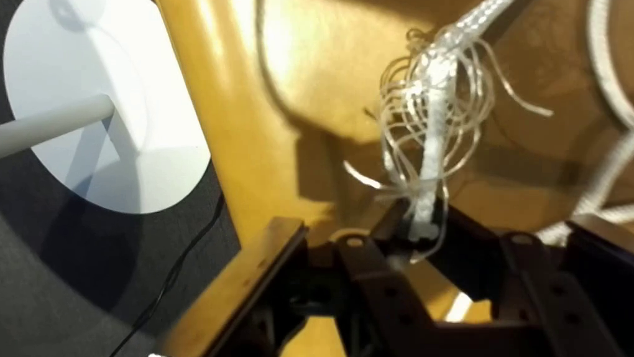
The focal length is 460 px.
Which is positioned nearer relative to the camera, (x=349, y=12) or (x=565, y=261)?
(x=565, y=261)

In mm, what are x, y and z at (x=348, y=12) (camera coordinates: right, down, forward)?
(13, -66, 181)

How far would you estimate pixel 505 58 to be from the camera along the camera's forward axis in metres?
0.172

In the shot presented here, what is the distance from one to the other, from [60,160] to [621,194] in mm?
1330

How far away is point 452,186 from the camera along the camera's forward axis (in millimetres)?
198

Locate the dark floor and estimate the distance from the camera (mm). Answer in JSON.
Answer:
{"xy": [23, 299], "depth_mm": 1543}

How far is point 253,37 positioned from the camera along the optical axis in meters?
0.195

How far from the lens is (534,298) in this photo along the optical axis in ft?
0.304

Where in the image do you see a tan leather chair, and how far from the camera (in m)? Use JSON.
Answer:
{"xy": [315, 56], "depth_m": 0.192}

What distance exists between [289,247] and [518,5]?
0.404 feet

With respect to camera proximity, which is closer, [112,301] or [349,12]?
[349,12]

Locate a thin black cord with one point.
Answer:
(174, 267)

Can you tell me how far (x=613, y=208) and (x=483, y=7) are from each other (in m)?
0.097

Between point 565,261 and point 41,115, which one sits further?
point 41,115

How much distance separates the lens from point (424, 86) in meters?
0.150

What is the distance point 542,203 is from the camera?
189mm

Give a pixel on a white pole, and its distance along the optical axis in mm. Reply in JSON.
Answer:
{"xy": [23, 130], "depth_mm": 907}

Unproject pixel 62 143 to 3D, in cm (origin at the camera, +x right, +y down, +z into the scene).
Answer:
(-65.6, -9.1, 121.2)

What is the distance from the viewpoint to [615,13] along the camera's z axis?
0.155m

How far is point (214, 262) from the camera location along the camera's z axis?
1.230 m

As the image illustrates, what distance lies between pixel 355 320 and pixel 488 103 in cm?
10.9
